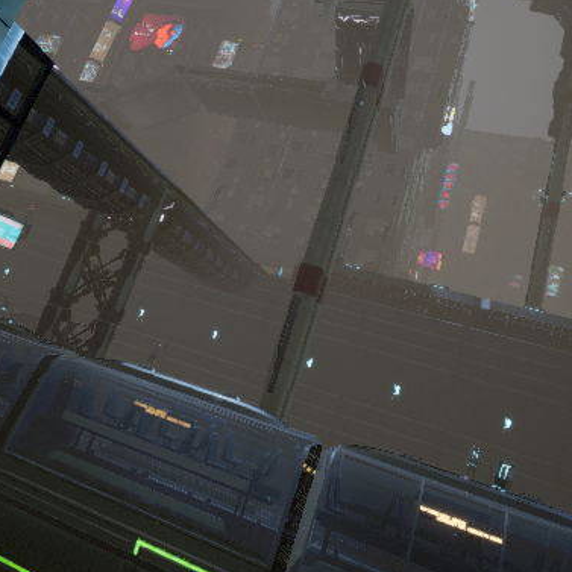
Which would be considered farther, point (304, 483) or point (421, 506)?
point (304, 483)

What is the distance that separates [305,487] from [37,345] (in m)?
12.9

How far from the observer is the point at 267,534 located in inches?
555

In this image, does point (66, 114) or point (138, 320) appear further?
point (138, 320)

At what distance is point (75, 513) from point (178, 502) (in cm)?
271

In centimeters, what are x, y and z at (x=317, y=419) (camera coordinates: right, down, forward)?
(195, 775, 2935)

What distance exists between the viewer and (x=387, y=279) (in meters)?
31.4

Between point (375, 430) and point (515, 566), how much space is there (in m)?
16.6

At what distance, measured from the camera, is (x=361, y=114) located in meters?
18.9

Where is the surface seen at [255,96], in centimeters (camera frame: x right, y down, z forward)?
(-240, -1546, 3831)

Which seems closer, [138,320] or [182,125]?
[138,320]

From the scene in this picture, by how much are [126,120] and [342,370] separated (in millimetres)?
29930

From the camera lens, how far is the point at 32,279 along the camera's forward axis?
3722 centimetres

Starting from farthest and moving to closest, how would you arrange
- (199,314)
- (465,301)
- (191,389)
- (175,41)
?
(175,41) → (199,314) → (465,301) → (191,389)

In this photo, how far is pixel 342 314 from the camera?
30.5 m

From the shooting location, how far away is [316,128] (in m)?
40.3

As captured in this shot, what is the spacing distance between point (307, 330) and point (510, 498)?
28.6 feet

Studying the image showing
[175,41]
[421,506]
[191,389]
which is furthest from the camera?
[175,41]

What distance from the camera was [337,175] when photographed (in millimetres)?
18559

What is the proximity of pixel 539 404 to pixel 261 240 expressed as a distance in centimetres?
2600

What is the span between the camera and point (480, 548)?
1094 centimetres

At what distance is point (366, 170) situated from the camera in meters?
43.1

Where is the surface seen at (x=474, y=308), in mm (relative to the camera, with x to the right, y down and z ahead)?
(11391, 1271, 28988)
